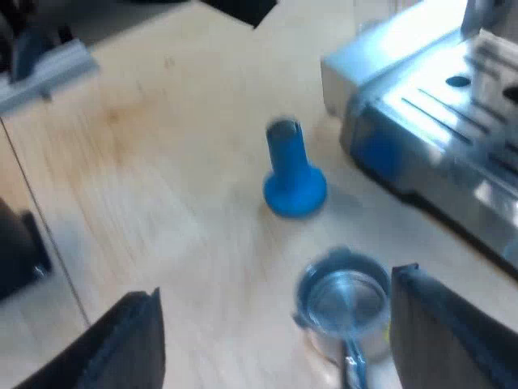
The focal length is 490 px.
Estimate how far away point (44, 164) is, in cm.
47.8
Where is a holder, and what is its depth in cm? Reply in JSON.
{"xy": [344, 304], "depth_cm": 30.7}
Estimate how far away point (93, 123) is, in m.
0.506
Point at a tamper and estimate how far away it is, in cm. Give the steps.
Position in the image: (293, 174)
Endpoints: (293, 219), (299, 123)
Size in pixels = √((299 - 293)² + (219 - 123)²) = 96 px
Physical size ≈ 7.4 cm
Depth = focal length × physical size / size in pixels = 490 × 7.4 / 96 = 37.8 cm
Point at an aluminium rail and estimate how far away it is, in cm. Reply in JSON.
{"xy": [48, 69], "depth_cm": 54.8}
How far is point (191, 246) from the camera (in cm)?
38.3
